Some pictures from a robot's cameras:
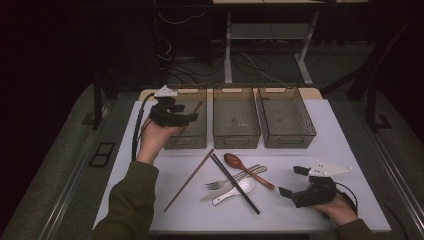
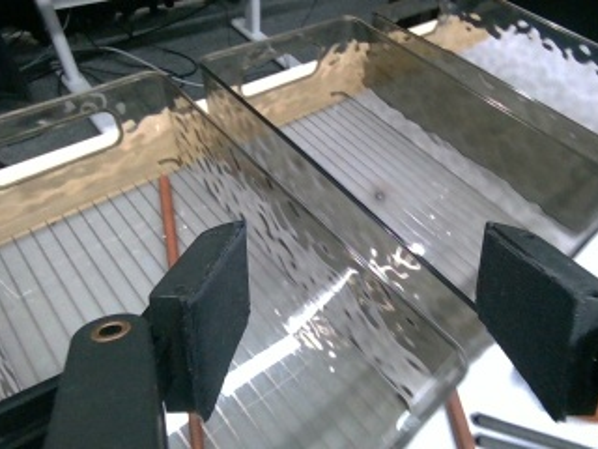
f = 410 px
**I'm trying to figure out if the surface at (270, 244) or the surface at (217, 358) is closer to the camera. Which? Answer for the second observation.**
the surface at (217, 358)

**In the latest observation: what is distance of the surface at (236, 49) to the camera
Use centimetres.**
30.2 centimeters

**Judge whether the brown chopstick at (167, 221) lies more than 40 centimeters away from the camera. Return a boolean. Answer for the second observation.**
false

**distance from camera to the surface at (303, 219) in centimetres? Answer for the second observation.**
21.3 centimeters

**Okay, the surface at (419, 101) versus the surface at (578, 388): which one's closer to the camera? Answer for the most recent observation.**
the surface at (578, 388)

